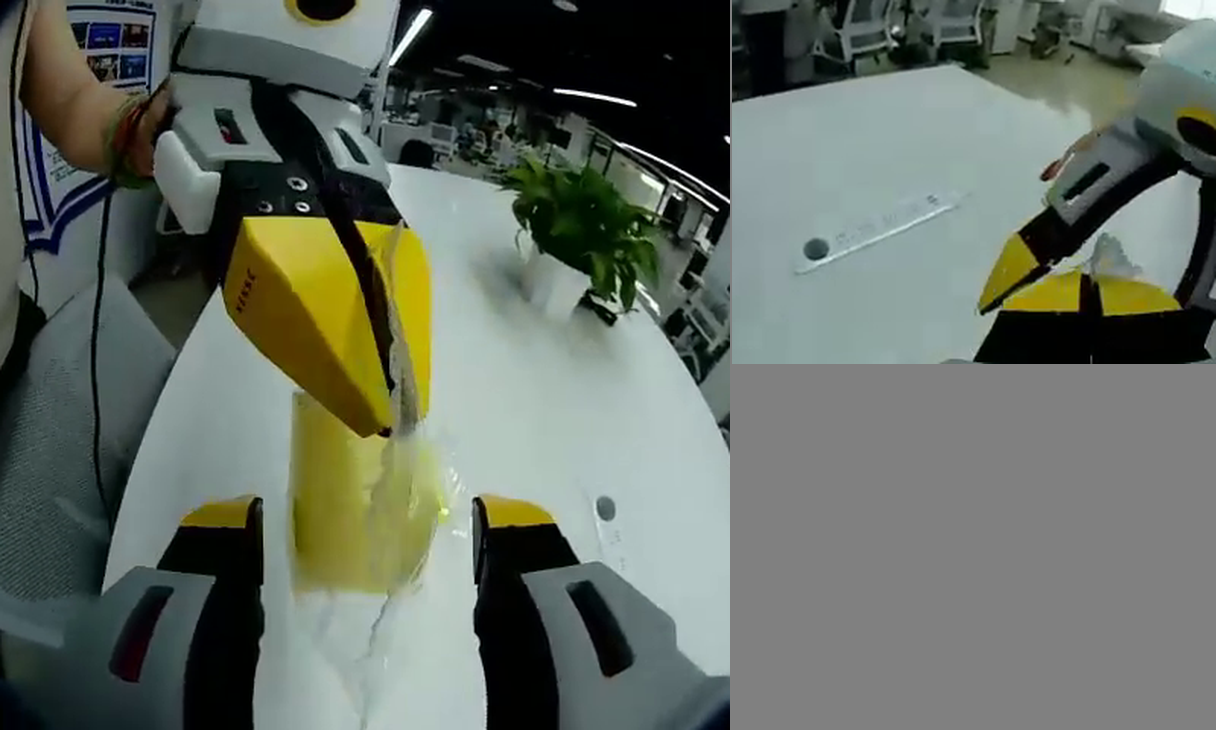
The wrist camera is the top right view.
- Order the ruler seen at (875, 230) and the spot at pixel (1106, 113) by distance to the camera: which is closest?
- The ruler seen at (875, 230)
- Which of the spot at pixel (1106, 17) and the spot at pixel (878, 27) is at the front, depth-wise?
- The spot at pixel (878, 27)
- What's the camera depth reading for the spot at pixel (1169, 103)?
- ~0.11 m
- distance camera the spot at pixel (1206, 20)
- ~0.10 m
